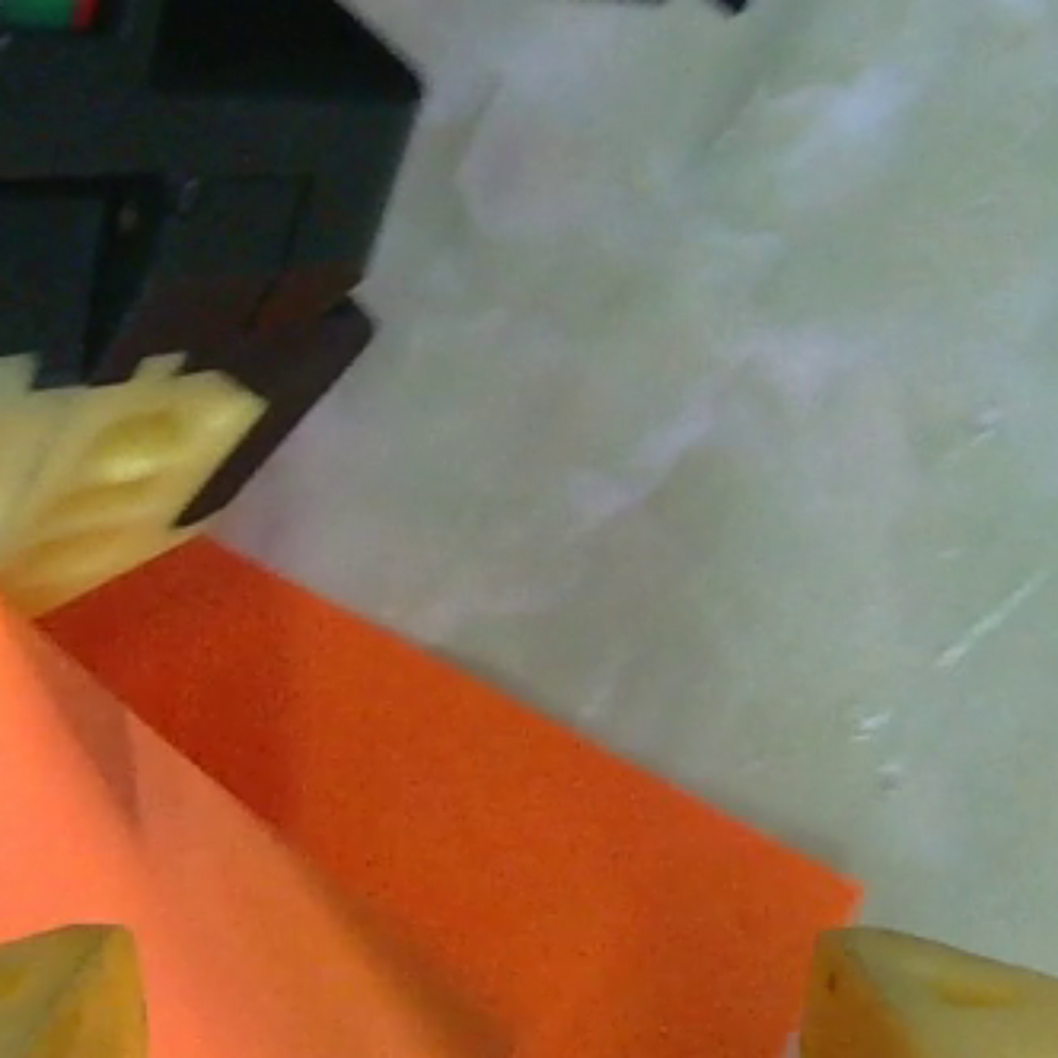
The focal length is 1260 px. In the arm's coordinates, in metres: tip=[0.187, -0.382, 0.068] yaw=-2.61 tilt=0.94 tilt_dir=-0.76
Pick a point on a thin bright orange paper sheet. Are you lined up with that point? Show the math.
Thin bright orange paper sheet: pixel (473, 983)
Going straight down, the gripper lands at: (635, 950)
Offset right in the picture ≈ -0.020 m
Offset up in the picture ≈ -0.004 m
Picture right, in the arm's axes = (cos(yaw), sin(yaw)) = (cos(-2.61), sin(-2.61)) = (-0.862, -0.507)
Picture up, in the arm's axes = (-sin(yaw), cos(yaw)) = (0.507, -0.862)
Move = offset right * picture right + offset up * picture up = -0.020 * (-0.862, -0.507) + (-0.004) * (0.507, -0.862) = (0.015, 0.014) m
Goal = tip + move = (0.187, -0.382) + (0.015, 0.014) = (0.202, -0.368) m
Length of the move = sqrt(0.015^2 + 0.014^2) = 0.021 m
Lined up (within 0.02 m)? 0.021 >= 0.02, so no
